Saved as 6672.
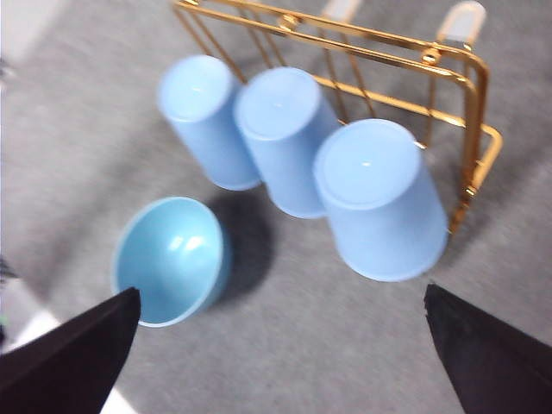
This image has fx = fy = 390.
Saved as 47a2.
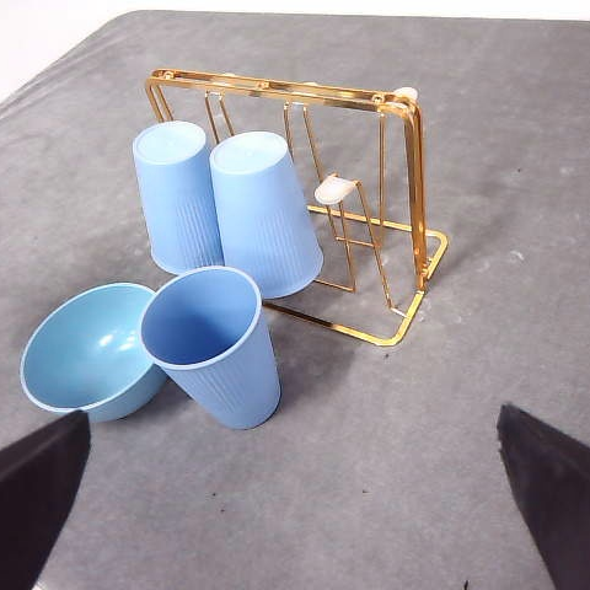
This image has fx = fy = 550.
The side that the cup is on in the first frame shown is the right.
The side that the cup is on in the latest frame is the left.
